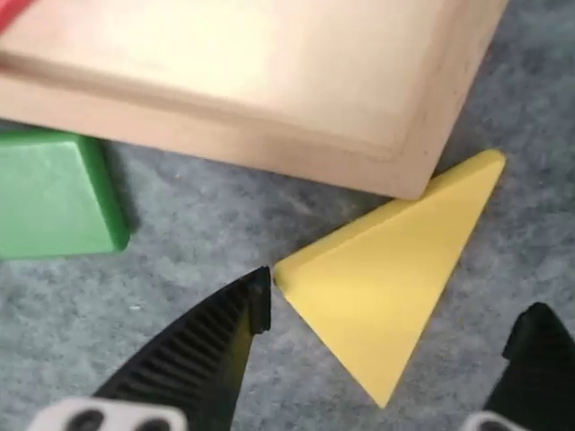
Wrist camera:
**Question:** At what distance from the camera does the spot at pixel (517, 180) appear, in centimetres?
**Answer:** 10.9 cm

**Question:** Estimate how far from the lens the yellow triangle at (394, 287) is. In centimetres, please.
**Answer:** 11.6 cm

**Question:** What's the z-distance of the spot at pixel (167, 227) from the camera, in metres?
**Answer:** 0.118 m

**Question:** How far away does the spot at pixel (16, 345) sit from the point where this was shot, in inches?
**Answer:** 5.6 in

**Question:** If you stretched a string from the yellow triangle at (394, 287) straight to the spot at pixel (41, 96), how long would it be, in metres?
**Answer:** 0.100 m

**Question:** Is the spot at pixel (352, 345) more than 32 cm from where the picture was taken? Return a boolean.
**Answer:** false

